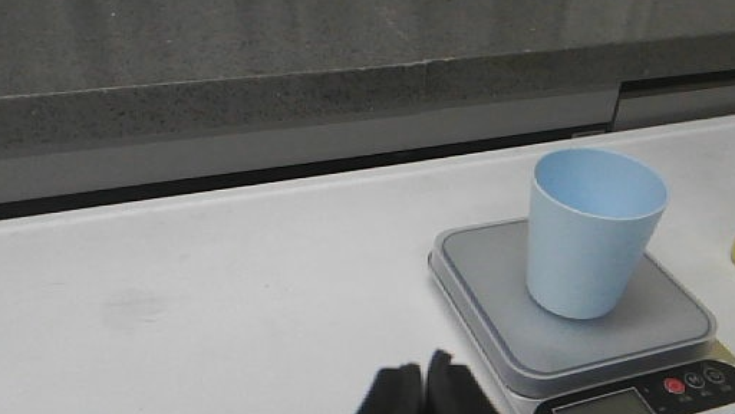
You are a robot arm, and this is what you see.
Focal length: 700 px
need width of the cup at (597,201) 6.7 centimeters.
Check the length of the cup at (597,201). 10.0 centimeters.
